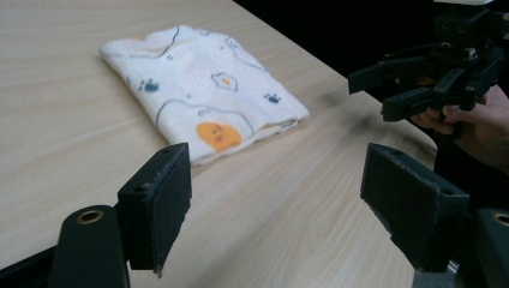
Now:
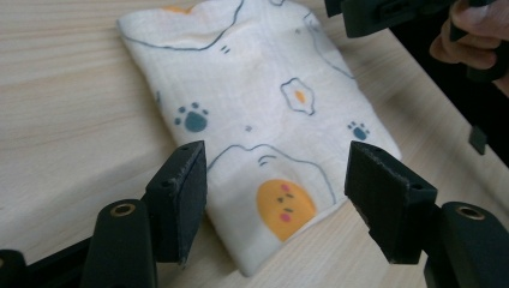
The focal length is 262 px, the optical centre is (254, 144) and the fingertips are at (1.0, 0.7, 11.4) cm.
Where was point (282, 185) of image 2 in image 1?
[215, 125]
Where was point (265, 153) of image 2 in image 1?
[202, 108]
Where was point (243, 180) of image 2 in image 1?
[187, 120]
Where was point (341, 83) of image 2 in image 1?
[257, 74]
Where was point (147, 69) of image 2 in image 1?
[119, 67]
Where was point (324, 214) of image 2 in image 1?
[249, 141]
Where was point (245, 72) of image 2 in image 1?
[184, 68]
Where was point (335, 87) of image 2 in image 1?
[252, 76]
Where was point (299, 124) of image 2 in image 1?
[226, 95]
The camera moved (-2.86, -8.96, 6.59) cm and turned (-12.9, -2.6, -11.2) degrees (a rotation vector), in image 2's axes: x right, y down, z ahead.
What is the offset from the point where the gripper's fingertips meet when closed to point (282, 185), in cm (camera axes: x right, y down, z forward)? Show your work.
Same point in image 1: (215, 125)
Lens distortion: small
With the camera's turn undone = (215, 125) rotated by (12.9, 2.6, 11.2) degrees = (236, 58)
Shift in y = 58 - 185 = -127 px
Pixels from centre = 58 - 144 = -86 px
Depth = (focal length * move down - pixels from centre * move ahead) / shift = (262 * (-8.96) - (-86) * 6.59) / (-127) = (-2347.52 - (-566.74)) / (-127) = -1780.78 / (-127) = 14.0 cm
Right of the camera = (x - centre x) * depth / focal length = (282 - 254) * 14.0 / 262 = 1.5 cm
Down from the camera = (y - centre y) * depth / focal length = (185 - 144) * 14.0 / 262 = 2.2 cm
Offset = (right, down, depth) - fingertips = (1.5, 2.2, 14.0) - (1.0, 0.7, 11.4) = (0.5, 1.5, 2.6) cm
Would closing now pinch that exact spot? no
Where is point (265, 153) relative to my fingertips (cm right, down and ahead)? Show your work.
Same point in image 1: (202, 108)
Lens distortion: small
With the camera's turn undone = (202, 108) rotated by (12.9, 2.6, 11.2) degrees = (226, 37)
Shift in y = 37 - 153 = -116 px
Pixels from centre = 37 - 144 = -107 px
Depth = (focal length * move down - pixels from centre * move ahead) / shift = (262 * (-8.96) - (-107) * 6.59) / (-116) = (-2347.52 - (-705.13)) / (-116) = -1642.39 / (-116) = 14.2 cm
Right of the camera = (x - centre x) * depth / focal length = (265 - 254) * 14.2 / 262 = 0.6 cm
Down from the camera = (y - centre y) * depth / focal length = (153 - 144) * 14.2 / 262 = 0.5 cm
Offset = (right, down, depth) - fingertips = (0.6, 0.5, 14.2) - (1.0, 0.7, 11.4) = (-0.4, -0.2, 2.8) cm
Would closing now pinch that exact spot? no
